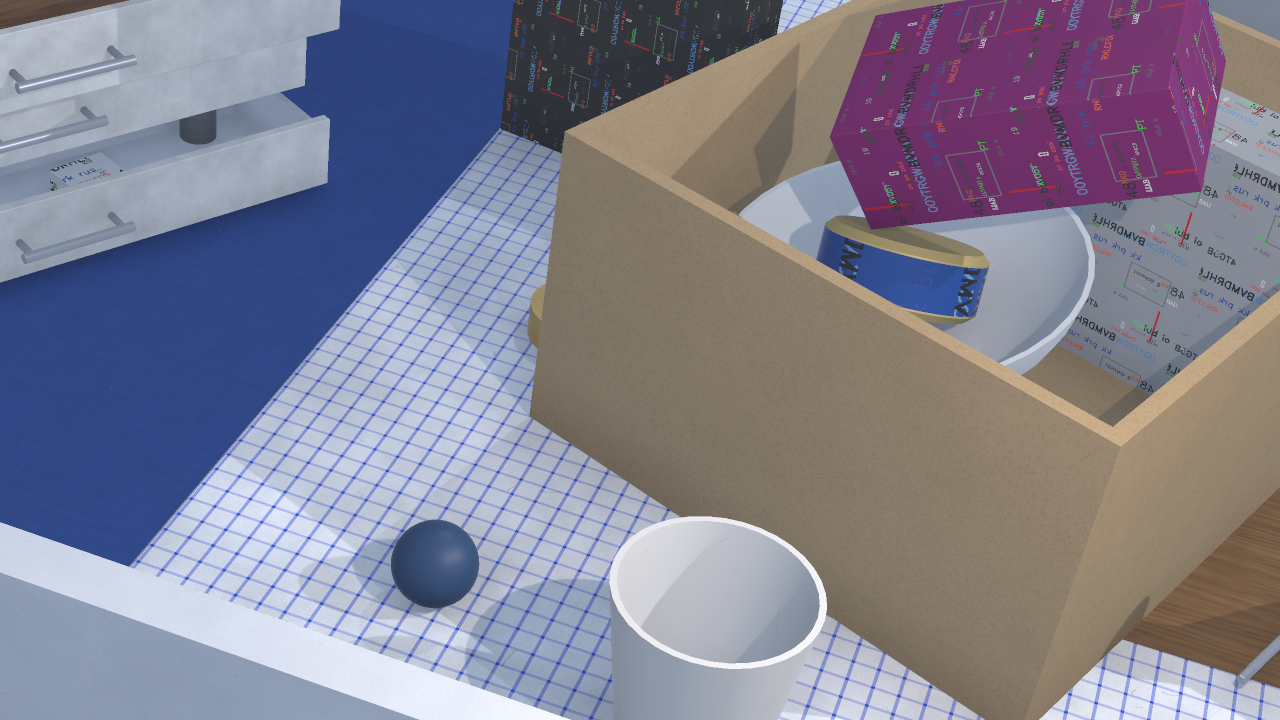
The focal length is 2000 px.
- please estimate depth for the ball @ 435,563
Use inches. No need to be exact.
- 35 in.
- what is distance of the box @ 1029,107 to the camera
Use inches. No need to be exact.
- 36 in.
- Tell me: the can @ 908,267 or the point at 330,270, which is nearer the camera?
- The can @ 908,267.
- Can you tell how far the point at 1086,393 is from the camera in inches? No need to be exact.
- 44 in.
